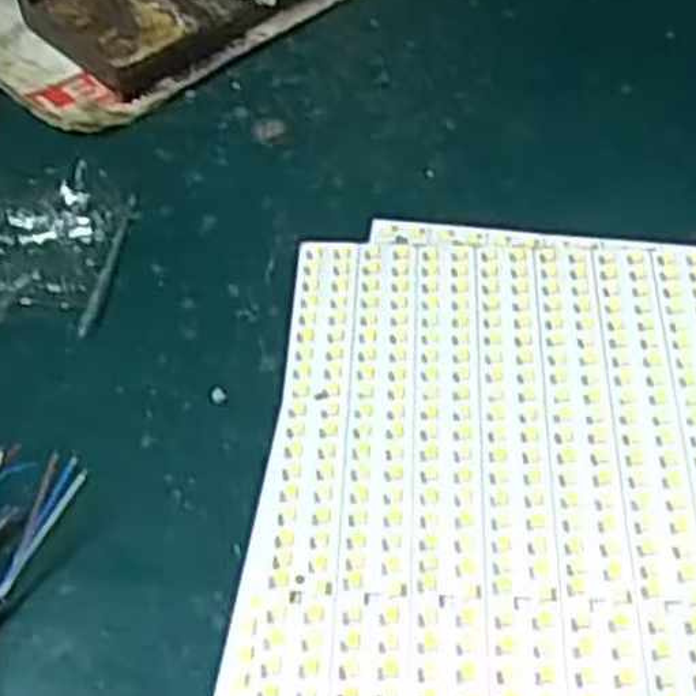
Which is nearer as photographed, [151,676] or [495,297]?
[151,676]

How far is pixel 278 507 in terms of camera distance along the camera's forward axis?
0.929 ft

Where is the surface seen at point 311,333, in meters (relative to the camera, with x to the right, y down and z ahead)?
(-0.011, -0.004, 0.320)

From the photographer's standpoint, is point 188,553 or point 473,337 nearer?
point 188,553

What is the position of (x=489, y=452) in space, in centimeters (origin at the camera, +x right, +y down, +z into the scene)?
(3.8, 2.8, 29.2)

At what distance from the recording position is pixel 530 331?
31.7cm

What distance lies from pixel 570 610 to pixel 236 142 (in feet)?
0.650

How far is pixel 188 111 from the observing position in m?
0.386

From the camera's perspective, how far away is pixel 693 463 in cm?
28.6

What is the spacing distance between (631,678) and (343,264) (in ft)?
0.485

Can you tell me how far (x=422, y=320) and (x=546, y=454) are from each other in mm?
57

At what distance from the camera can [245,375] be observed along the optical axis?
314mm

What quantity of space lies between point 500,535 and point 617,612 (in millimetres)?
34

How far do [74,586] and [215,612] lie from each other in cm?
3.6

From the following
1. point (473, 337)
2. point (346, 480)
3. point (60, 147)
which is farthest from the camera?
point (60, 147)

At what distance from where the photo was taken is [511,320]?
320 millimetres

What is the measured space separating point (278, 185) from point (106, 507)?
128mm

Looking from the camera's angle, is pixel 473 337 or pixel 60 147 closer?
pixel 473 337

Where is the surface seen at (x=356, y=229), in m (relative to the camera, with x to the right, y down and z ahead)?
(0.003, -0.038, 0.345)

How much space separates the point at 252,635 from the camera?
26.3 cm

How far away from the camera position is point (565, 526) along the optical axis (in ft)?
0.908

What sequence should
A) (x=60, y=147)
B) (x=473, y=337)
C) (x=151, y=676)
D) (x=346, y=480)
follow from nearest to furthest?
1. (x=151, y=676)
2. (x=346, y=480)
3. (x=473, y=337)
4. (x=60, y=147)

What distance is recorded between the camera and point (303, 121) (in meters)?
0.382
